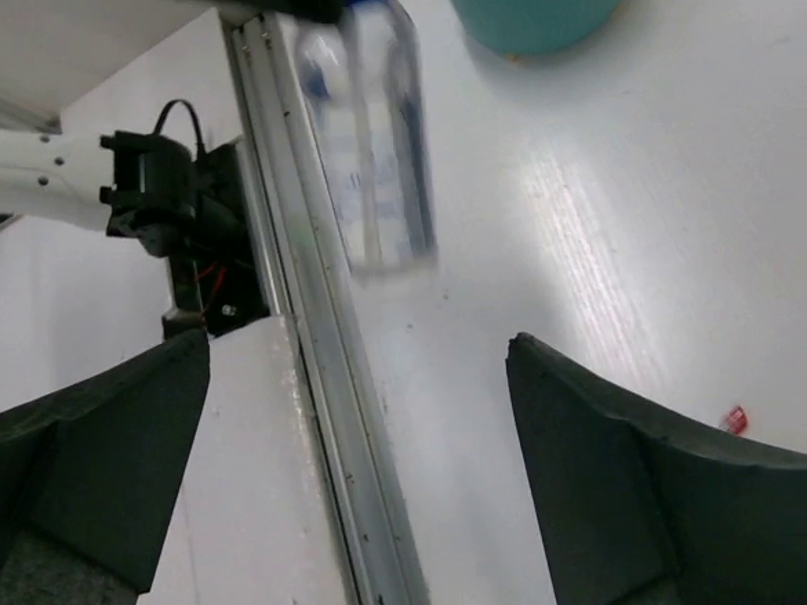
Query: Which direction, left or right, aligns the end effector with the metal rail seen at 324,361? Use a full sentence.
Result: In this image, the metal rail seen at 324,361 sits on the gripper's left.
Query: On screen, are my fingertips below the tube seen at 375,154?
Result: Yes.
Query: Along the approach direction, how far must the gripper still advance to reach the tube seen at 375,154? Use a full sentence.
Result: The forward offset of the tube seen at 375,154 from the gripper's fingertips along the approach axis is 3.6 centimeters.
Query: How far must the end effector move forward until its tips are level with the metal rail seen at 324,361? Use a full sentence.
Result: Measured along the approach axis, the fingertips are short of the metal rail seen at 324,361 by 16.8 centimeters.
